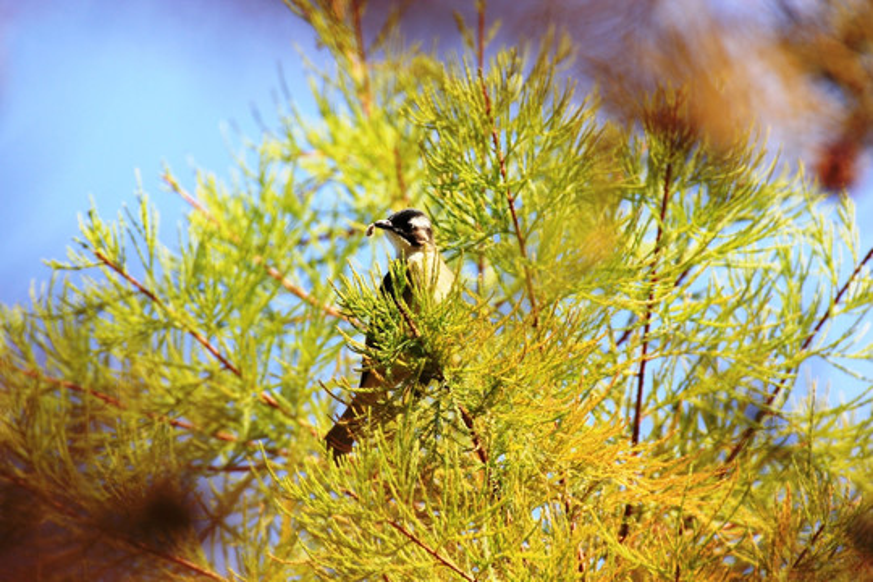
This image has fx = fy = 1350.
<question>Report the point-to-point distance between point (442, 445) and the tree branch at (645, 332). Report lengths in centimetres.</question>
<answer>~19.9 cm</answer>
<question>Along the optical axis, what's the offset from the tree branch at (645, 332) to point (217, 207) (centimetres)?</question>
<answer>~33.6 cm</answer>
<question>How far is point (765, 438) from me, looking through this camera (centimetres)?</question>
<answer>~103.2 cm</answer>
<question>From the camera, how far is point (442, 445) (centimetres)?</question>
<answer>~82.5 cm</answer>
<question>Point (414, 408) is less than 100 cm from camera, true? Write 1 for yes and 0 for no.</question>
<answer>1</answer>
